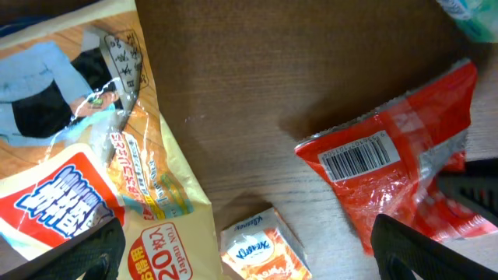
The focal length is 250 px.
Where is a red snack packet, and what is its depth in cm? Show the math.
Pixel: (377, 156)
Endpoints: (337, 197), (470, 103)
Size in pixels = sqrt((470 - 337)^2 + (197 - 103)^2) = 163 px
Physical size ≈ 10.2 cm
Distance from the camera = focal length * physical size / size in pixels = 250 * 10.2 / 163 = 15.6 cm
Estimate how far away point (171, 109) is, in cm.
16.1
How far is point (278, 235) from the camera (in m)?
0.192
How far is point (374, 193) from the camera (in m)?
0.173
